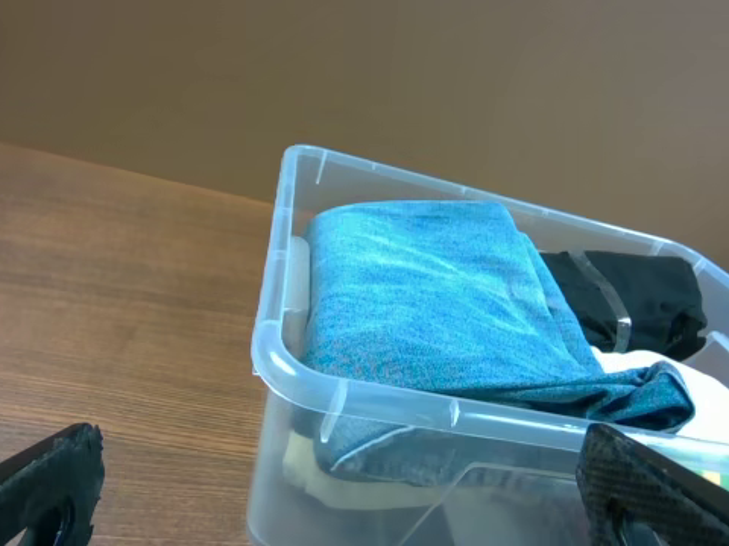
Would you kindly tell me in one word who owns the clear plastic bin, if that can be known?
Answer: Unknown
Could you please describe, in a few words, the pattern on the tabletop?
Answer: Streaky wood grain
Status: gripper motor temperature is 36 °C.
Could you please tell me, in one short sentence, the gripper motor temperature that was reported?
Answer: The reported gripper motor temperature is 36 °C.
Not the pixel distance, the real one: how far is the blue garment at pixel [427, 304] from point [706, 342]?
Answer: 282 millimeters
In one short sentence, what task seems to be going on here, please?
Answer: The gripper seems to be packing or unpacking fabric items in a bin.
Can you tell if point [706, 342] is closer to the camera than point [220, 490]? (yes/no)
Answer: no
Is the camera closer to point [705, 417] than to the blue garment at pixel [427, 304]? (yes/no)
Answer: no
